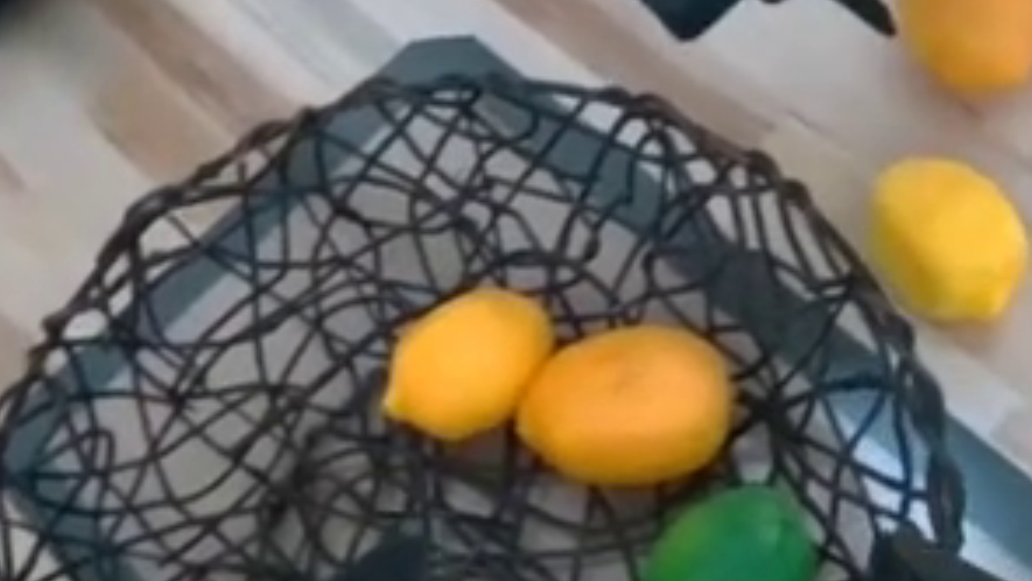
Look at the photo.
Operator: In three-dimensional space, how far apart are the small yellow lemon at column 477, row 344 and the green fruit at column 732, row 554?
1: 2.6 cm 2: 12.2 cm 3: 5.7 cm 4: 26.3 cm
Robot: 2
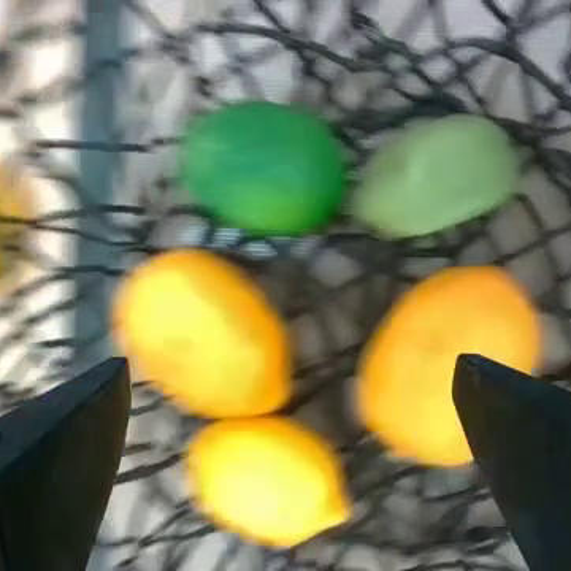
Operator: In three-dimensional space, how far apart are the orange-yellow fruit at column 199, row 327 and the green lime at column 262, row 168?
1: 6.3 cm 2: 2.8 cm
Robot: 1
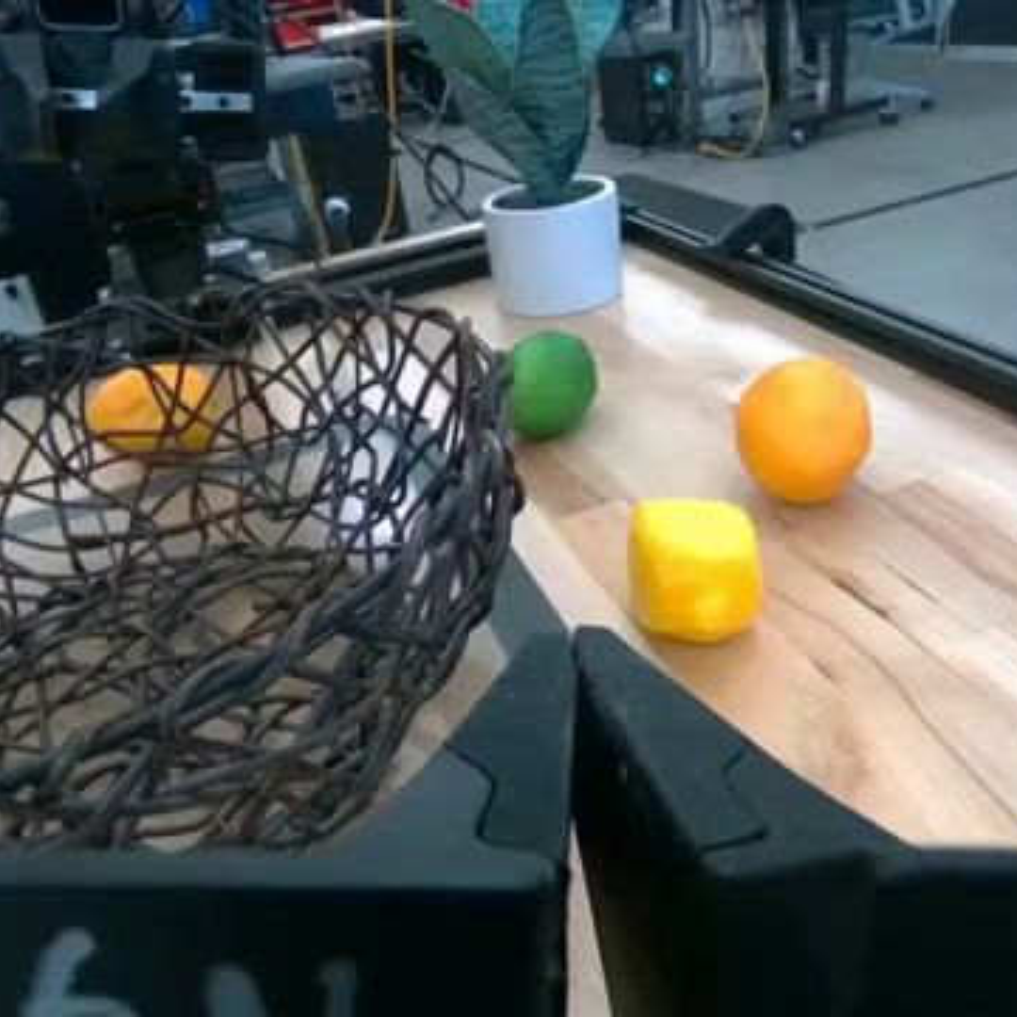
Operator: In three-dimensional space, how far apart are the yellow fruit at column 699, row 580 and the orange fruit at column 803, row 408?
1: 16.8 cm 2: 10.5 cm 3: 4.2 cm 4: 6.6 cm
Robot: 2
